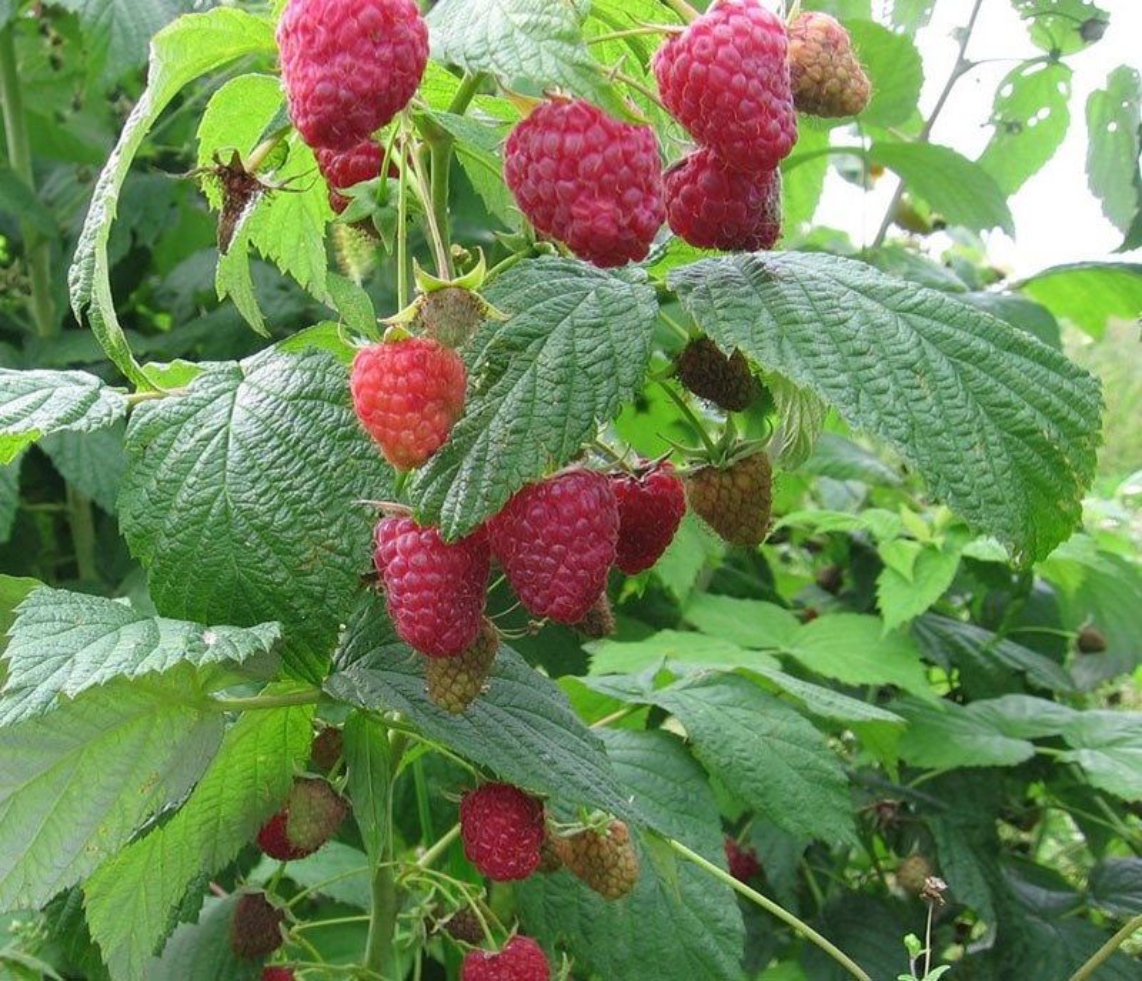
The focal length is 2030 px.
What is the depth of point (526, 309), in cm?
33.0
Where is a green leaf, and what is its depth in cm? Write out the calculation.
Location: (917, 381)
Edges: (698, 262), (1088, 480)
Size in pixels = √((1088 - 698)² + (480 - 262)²) = 447 px
True size ≈ 7.3 cm
Distance from the camera = focal length × true size / size in pixels = 2030 × 7.3 / 447 = 33.2 cm
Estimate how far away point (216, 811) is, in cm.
38.3
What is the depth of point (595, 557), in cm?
33.0
